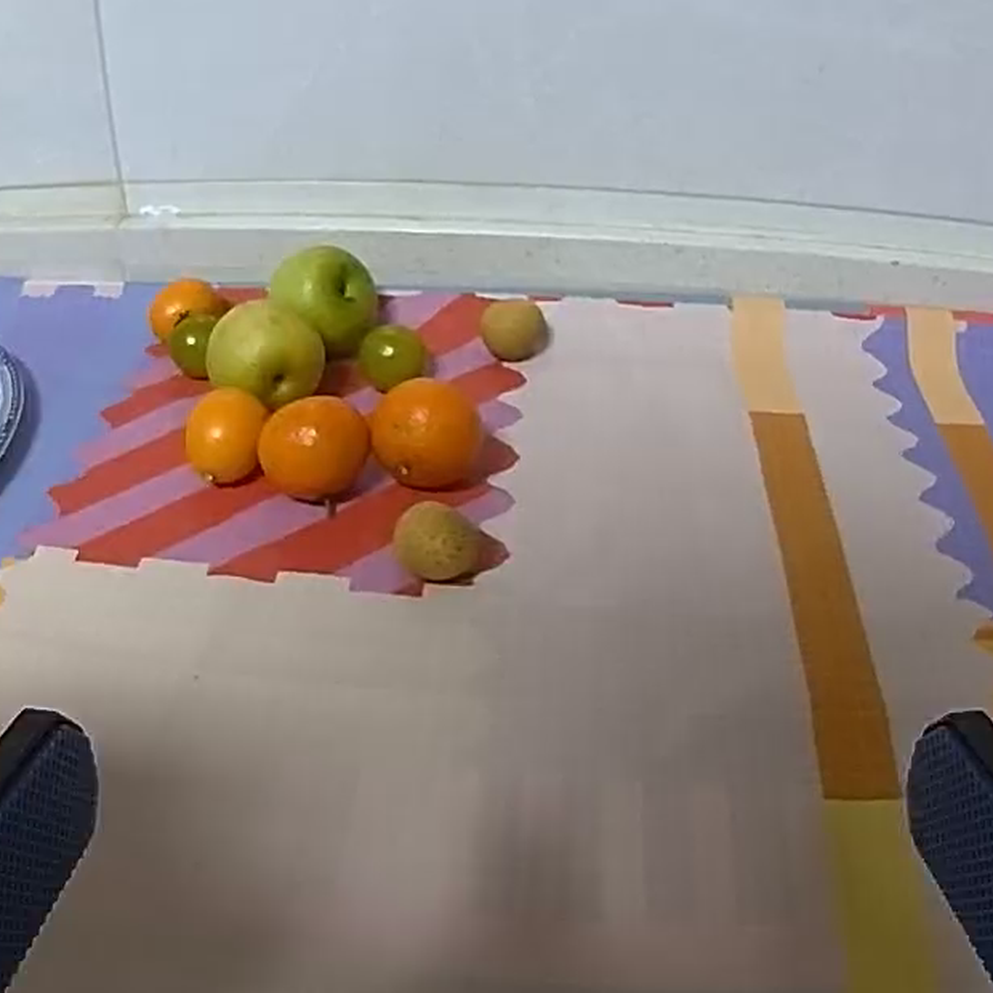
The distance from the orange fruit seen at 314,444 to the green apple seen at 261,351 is 57 millimeters.
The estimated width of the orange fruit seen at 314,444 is 41 millimeters.
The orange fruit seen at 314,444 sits 349 millimeters from the camera.
